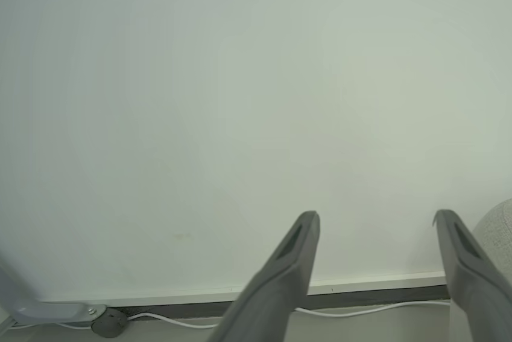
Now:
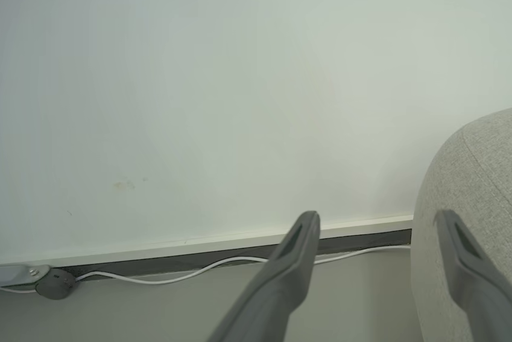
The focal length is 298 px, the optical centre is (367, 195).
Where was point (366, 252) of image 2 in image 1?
[400, 305]
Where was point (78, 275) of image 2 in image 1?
[130, 315]
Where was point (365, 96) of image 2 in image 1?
[404, 164]
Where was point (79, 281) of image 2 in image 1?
[130, 320]
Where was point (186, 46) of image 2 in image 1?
[252, 123]
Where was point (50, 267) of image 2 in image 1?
[106, 307]
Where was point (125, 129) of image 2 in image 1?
[191, 188]
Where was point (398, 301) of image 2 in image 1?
out of view
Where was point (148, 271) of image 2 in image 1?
[193, 314]
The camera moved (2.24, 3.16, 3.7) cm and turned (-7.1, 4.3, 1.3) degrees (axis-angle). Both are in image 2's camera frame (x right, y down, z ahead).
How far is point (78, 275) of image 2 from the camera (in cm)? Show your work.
In image 1: (130, 315)
Lens distortion: too large to triangulate
Depth by eye ≈ 52.7 cm
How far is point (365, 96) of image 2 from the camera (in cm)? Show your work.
In image 1: (404, 164)
Lens distortion: small
Without the rotation = (404, 164) rotated by (7.1, -4.3, -1.3) degrees = (381, 126)
Parallax in y = 126 - 96 = 30 px
Pixels from centre = 126 - 195 = -69 px
Depth = (focal length * move down - pixels from centre * move ahead) / parallax = (298 * 3.16 - (-69) * 3.7) / 30 = (941.68 - (-255.3)) / 30 = 1196.98 / 30 = 39.9 cm
